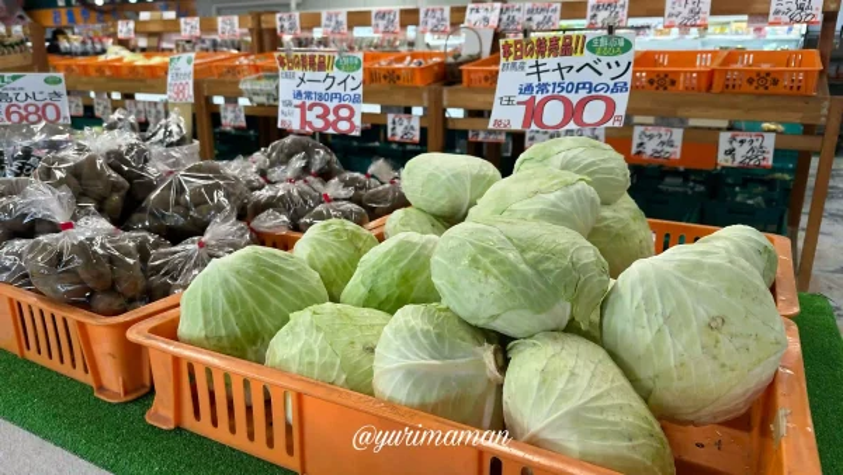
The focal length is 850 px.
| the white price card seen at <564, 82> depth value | 1.57 m. |
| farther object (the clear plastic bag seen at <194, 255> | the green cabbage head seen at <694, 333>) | The clear plastic bag. |
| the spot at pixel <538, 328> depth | 0.93 m. |
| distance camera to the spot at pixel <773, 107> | 1.87 m. |
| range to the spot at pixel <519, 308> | 0.91 m. |
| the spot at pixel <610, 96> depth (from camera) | 1.56 m. |
